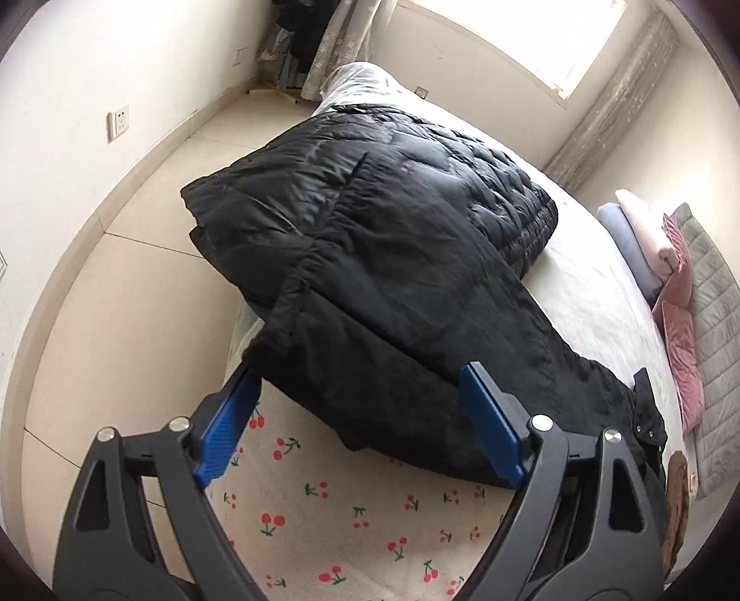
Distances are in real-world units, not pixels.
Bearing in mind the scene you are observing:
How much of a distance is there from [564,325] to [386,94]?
60.0 cm

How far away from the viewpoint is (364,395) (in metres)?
0.112

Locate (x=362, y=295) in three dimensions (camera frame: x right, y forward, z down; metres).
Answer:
(0.000, 0.127, 0.000)

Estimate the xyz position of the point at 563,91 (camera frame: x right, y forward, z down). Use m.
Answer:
(1.452, 1.254, -1.457)

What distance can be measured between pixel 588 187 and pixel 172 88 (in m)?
2.755

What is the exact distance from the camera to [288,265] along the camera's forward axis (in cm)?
14.0

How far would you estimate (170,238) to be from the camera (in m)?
0.608

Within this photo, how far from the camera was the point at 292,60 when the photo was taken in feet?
3.670

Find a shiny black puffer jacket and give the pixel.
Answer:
[297,181]

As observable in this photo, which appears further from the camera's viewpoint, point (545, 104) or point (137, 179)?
point (545, 104)

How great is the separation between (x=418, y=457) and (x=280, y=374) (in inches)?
3.00

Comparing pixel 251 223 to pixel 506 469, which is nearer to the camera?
pixel 506 469

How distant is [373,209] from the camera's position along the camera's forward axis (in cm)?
15.2

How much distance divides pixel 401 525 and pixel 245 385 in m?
0.131

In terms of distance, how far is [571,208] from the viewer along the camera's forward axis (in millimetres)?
844

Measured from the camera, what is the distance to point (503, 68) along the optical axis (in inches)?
48.30

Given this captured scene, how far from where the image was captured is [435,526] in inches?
5.28

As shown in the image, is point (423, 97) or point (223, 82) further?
point (423, 97)
